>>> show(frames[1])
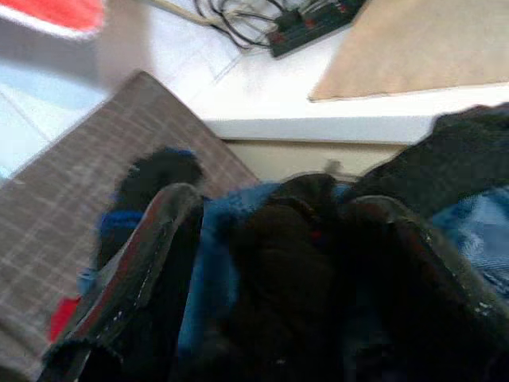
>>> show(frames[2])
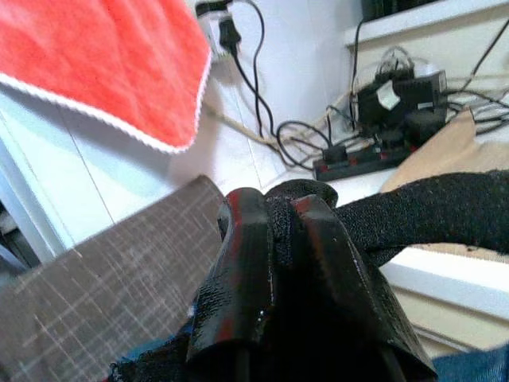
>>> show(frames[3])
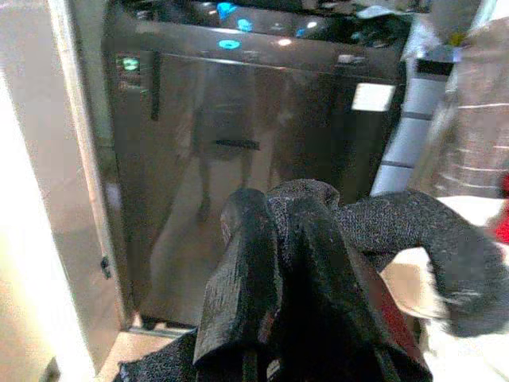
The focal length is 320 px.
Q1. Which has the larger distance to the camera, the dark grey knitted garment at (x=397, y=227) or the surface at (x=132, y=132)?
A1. The surface at (x=132, y=132)

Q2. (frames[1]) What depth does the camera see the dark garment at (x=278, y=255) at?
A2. About 8.8 centimetres

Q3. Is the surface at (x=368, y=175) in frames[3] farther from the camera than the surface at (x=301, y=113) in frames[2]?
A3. No

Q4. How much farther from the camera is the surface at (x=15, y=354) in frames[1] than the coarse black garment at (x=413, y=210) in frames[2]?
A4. 22.0 centimetres

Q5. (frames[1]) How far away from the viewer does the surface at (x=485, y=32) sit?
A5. About 34.9 centimetres

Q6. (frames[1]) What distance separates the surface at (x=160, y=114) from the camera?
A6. About 43.8 centimetres

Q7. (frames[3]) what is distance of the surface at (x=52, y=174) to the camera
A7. About 52.6 centimetres

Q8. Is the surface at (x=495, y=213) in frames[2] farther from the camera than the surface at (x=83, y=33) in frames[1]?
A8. No

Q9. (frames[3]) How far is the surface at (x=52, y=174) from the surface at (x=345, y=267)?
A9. About 58.1 centimetres

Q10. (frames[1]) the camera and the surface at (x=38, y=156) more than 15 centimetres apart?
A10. Yes

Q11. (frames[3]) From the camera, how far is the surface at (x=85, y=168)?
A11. About 60.0 centimetres

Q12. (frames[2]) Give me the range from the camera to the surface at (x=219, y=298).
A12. About 6.1 centimetres

